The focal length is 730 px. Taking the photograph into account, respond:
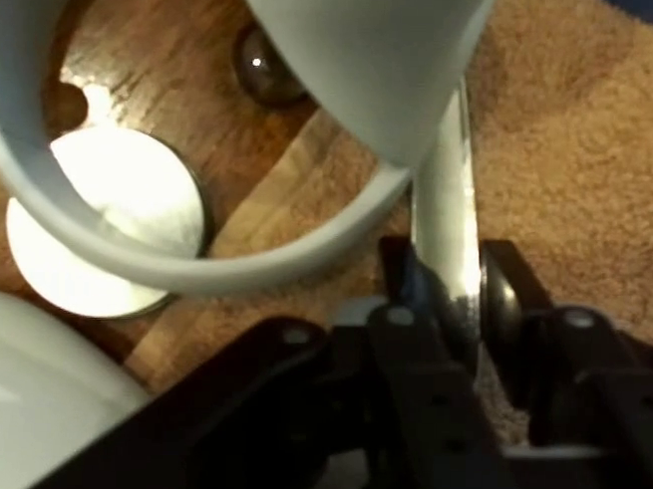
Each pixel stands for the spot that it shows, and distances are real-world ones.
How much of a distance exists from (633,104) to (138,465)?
15.2 cm

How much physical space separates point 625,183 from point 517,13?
5.1cm

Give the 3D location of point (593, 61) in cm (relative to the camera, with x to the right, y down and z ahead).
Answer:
(6.7, -4.6, 18.4)

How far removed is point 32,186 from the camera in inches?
5.71

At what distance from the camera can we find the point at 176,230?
16.6 cm

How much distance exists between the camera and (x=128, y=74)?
0.169m

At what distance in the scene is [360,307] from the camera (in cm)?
15.8

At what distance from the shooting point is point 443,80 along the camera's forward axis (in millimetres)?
129

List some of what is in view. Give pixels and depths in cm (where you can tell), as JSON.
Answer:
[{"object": "dark glass ball", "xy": [265, 71]}, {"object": "narrow silver metal strip", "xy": [449, 199], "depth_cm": 16.0}]

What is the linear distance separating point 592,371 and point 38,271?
0.381 feet

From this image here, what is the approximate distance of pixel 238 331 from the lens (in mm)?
170

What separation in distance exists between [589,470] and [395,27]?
6.9 cm

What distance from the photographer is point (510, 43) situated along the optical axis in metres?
0.181

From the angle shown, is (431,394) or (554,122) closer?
(431,394)

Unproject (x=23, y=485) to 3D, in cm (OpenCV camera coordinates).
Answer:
(-5.5, 4.4, 13.4)

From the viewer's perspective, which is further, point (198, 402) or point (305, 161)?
point (305, 161)

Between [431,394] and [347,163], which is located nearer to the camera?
[431,394]

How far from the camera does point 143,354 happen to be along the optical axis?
167 mm
